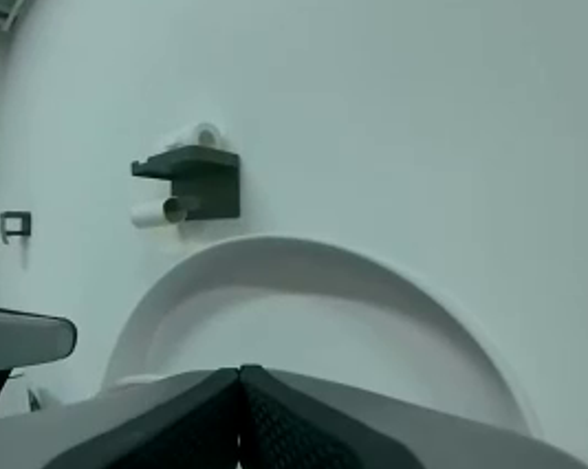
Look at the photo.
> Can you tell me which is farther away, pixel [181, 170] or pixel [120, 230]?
pixel [120, 230]
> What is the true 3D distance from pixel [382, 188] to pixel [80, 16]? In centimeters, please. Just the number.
119.3
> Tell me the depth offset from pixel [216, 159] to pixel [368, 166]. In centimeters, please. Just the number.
-6.3
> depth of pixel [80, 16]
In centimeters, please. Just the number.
86.8
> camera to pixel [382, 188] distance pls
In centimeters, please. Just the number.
37.7
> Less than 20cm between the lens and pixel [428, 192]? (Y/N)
N.
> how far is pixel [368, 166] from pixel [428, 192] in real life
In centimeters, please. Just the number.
7.4
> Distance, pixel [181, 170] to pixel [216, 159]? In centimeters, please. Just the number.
7.2
